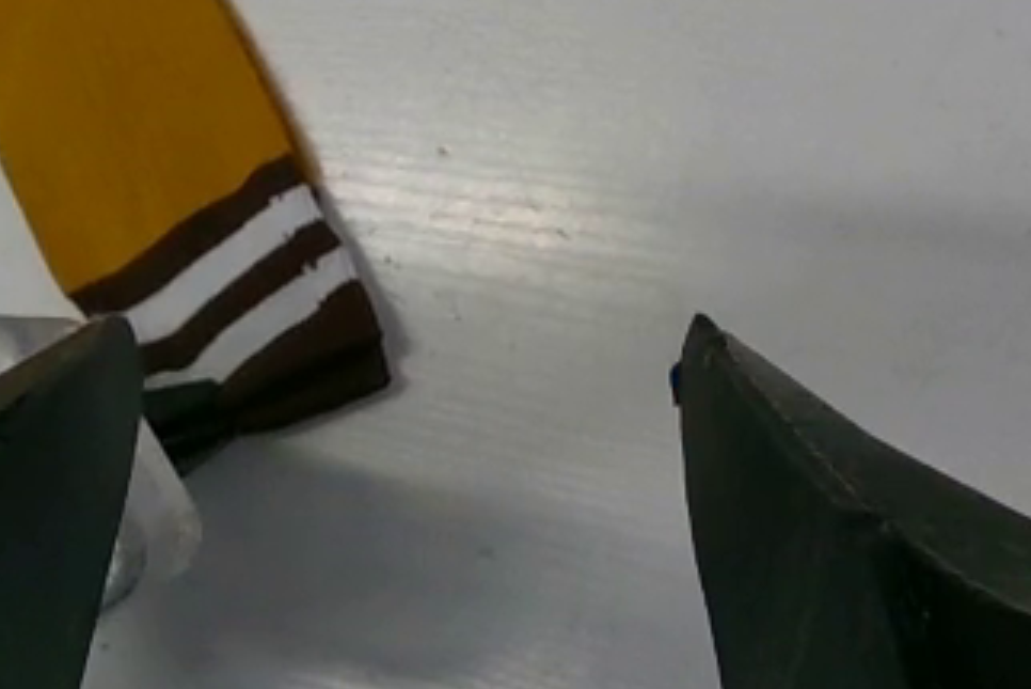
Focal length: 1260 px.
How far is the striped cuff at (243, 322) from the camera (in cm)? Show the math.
Physical size ≈ 6.4 cm
Edge pixels: (182, 224), (302, 418)
Apparent size = √((302 − 182)² + (418 − 224)²) = 228 px
Depth = focal length × physical size ÷ apparent size = 1260 × 6.4 ÷ 228 = 35.4 cm
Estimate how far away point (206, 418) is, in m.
0.32
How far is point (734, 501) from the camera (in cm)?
11.8
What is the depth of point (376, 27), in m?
0.34
